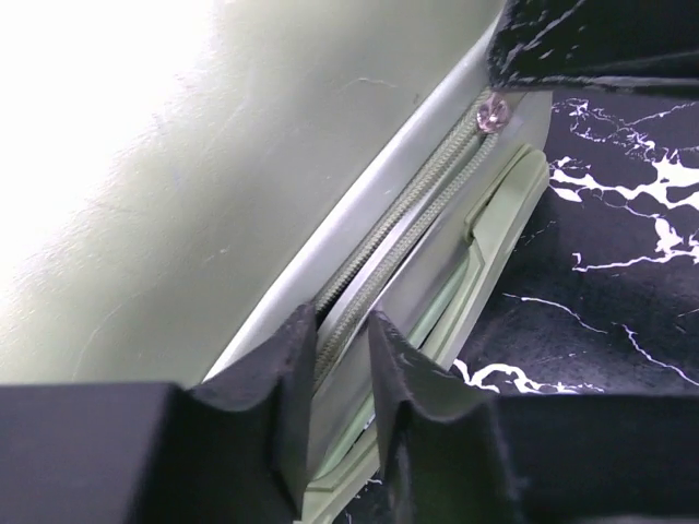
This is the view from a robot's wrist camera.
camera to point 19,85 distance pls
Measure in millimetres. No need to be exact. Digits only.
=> 81
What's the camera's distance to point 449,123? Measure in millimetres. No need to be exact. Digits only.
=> 144
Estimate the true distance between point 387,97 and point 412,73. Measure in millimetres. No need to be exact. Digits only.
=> 11
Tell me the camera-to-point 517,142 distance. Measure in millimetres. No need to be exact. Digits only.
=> 177
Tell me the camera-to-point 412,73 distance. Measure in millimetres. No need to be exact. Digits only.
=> 127
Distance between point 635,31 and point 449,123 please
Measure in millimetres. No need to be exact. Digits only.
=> 65
